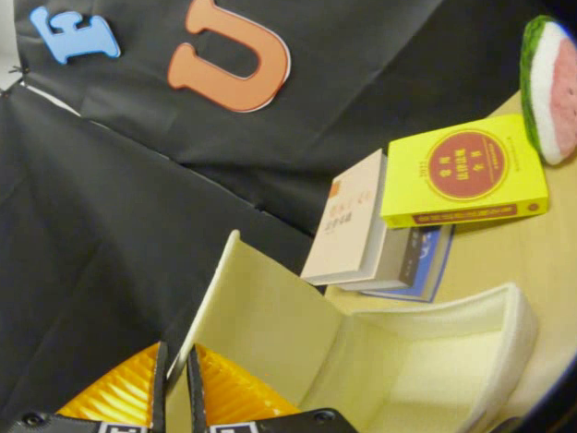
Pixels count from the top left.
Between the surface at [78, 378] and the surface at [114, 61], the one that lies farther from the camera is the surface at [114, 61].
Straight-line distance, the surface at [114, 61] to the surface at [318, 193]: 86 centimetres.
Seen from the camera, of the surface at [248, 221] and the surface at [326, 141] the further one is the surface at [248, 221].
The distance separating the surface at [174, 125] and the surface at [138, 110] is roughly 16 centimetres.
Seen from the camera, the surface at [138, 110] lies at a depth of 89 centimetres.
